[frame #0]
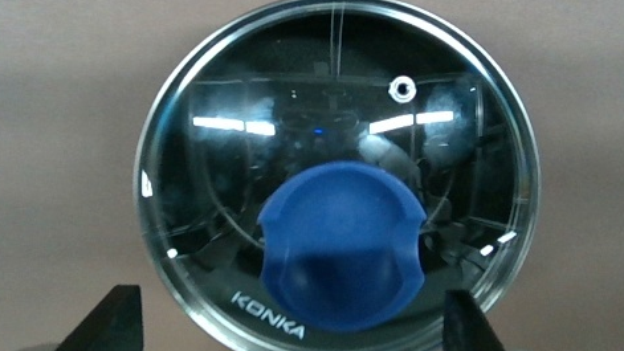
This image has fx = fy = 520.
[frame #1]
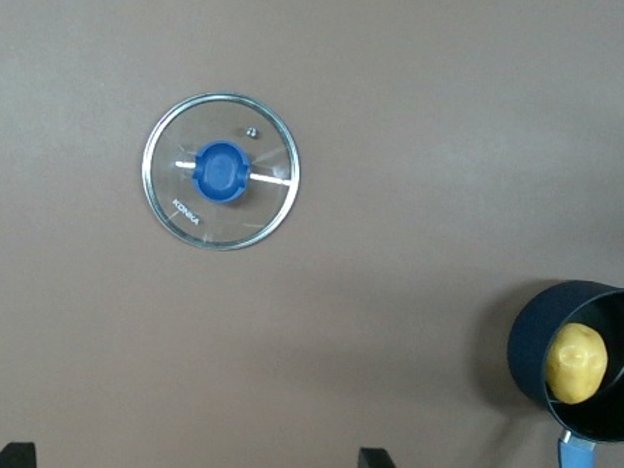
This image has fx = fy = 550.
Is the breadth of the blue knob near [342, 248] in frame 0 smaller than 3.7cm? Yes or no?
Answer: No.
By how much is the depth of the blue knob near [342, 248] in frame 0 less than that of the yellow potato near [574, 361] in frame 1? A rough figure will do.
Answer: 42cm.
